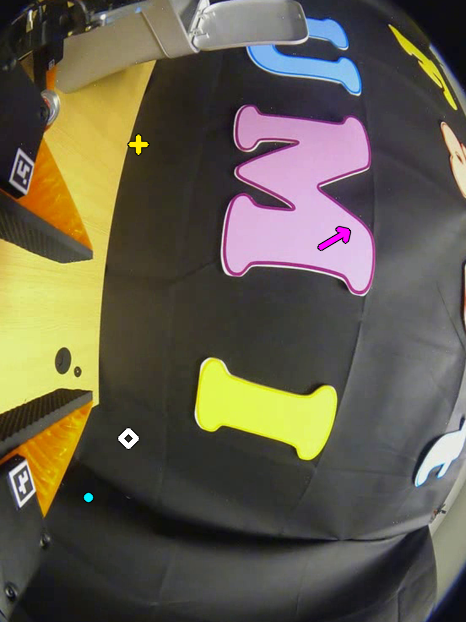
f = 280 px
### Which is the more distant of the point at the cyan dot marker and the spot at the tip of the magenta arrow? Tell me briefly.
I think the point at the cyan dot marker.

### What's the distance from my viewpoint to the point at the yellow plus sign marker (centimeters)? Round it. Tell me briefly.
It's about 52 cm away.

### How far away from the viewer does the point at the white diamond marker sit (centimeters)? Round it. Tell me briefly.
Roughly 57 cm.

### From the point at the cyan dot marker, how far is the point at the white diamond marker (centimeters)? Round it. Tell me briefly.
I'd say 25 cm.

